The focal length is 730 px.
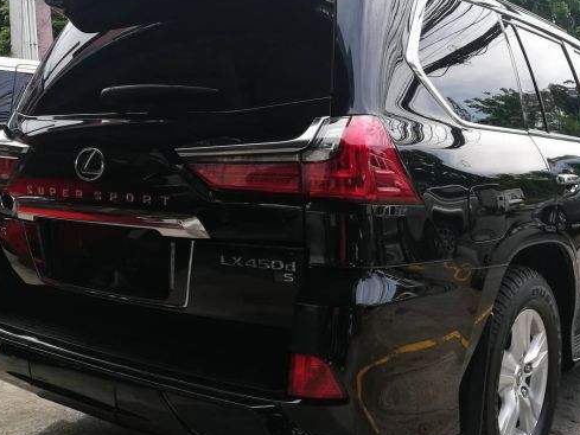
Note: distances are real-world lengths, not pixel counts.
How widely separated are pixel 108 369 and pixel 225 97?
845mm

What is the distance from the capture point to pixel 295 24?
6.99 ft

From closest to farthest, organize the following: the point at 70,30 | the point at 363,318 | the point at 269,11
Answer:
the point at 363,318 < the point at 269,11 < the point at 70,30

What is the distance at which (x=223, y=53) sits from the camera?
2.20 meters

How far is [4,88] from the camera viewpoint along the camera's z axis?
5346 mm

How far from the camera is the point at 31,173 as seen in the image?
2422mm

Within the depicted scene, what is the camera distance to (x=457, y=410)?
84.9 inches

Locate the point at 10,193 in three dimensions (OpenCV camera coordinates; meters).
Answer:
(-0.95, -0.08, 2.53)

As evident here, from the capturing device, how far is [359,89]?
6.45 ft

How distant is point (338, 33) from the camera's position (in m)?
2.02

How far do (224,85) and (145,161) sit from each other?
0.32 m

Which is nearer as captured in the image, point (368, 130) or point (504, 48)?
point (368, 130)

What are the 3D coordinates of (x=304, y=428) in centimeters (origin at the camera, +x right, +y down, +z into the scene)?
(4, 53, 184)

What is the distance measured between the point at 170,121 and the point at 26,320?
36.0 inches

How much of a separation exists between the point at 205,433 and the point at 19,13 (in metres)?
11.9

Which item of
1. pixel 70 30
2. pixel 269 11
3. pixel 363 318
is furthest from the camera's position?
pixel 70 30

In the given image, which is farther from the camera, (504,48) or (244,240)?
(504,48)

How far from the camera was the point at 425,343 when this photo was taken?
1999 mm

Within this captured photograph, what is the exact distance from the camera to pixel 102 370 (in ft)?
6.95

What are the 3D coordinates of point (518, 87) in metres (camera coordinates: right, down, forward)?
(0.91, -0.52, 2.84)

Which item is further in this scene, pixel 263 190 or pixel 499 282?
pixel 499 282

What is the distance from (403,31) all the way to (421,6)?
20 centimetres

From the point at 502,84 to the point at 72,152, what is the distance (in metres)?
1.56
